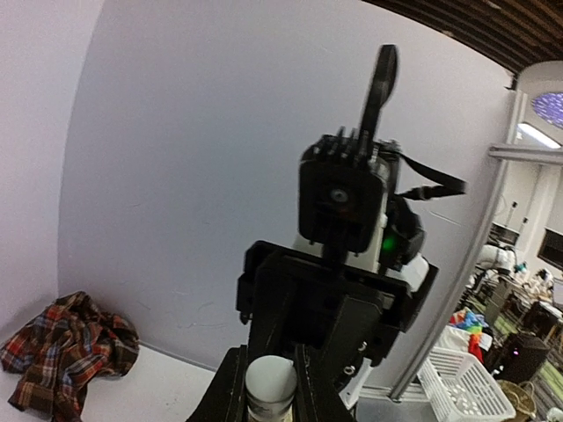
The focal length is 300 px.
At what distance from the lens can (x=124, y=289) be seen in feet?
2.308

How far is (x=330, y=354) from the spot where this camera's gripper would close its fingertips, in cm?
3.6

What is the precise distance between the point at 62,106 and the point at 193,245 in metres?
0.481

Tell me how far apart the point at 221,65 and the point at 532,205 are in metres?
5.728

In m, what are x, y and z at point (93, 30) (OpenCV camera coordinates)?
(-0.455, -0.443, 0.571)

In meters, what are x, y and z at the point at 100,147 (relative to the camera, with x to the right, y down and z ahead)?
(-0.419, -0.141, 0.631)

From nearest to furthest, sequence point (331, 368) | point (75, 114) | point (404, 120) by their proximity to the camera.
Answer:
1. point (331, 368)
2. point (404, 120)
3. point (75, 114)

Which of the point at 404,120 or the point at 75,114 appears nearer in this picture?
the point at 404,120

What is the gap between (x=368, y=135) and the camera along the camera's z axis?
11.3cm

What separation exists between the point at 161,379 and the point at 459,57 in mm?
1020

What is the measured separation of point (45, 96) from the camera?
0.512 metres

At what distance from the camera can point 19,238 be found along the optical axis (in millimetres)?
540

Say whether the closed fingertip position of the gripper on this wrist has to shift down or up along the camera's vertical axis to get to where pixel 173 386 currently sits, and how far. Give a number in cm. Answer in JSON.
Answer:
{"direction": "down", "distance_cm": 37.7}

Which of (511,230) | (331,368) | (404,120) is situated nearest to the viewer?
(331,368)

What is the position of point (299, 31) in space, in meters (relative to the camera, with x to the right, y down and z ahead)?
(0.052, -0.359, 0.545)

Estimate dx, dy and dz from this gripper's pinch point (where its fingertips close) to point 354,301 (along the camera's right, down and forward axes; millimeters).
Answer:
(38, -6, 42)

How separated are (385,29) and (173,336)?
35.41 inches

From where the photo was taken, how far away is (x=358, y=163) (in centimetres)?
10.3

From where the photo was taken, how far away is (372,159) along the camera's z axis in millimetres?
105

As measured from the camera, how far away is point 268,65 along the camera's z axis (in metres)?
0.567

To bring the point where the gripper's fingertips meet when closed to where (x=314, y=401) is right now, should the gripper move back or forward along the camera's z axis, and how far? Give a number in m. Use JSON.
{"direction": "back", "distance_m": 0.031}

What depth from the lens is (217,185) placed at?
2.069ft

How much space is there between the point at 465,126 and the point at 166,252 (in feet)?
2.455

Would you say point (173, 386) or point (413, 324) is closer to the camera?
point (173, 386)

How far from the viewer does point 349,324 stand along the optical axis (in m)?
0.127

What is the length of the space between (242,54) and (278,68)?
0.267 ft
